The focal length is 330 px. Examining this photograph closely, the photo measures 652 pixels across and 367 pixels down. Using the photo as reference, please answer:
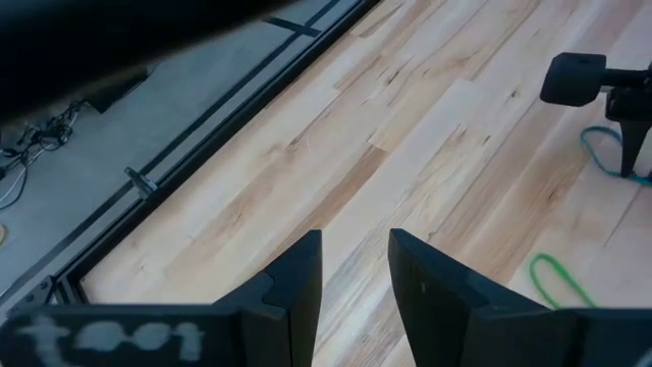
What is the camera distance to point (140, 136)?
7.094ft

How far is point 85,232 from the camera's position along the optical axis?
179.5cm

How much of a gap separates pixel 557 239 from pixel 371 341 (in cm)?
19.2

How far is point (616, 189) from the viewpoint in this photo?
1.001 feet

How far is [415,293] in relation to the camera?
8.3cm

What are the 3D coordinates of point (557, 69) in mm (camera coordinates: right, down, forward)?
(198, -101, 282)

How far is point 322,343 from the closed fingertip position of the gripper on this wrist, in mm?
231

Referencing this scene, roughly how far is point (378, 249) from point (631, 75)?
0.258 metres

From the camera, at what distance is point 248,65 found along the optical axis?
2.242 meters

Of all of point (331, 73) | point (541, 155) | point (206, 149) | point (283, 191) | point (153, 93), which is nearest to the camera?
point (541, 155)

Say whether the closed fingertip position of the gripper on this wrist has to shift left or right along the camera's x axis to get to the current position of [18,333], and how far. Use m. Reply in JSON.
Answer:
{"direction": "left", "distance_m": 0.043}

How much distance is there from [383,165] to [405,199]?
2.15 inches

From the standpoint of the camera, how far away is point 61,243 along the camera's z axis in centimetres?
180.5

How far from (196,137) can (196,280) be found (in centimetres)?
177.6

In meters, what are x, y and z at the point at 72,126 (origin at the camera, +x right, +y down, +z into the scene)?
(-1.937, -0.456, 2.474)

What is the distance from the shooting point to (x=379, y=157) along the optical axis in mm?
401

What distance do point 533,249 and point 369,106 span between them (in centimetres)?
26.3

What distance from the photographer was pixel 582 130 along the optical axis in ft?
1.137

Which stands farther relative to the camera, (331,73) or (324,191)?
(331,73)

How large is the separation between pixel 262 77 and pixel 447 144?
1.940 m

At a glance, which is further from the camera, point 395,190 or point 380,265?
point 395,190

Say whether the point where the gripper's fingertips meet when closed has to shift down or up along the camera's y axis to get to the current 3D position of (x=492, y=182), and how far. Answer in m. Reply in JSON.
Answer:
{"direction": "up", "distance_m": 0.023}

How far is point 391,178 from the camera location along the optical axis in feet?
1.246

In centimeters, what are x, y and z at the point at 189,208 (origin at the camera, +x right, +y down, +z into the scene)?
(-18.6, 2.9, 44.2)

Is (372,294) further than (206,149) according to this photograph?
No

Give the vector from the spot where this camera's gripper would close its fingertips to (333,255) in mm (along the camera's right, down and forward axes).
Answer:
(-5, 53, 239)

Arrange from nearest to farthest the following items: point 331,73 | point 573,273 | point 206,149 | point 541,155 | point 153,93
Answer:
point 573,273 < point 541,155 < point 206,149 < point 331,73 < point 153,93
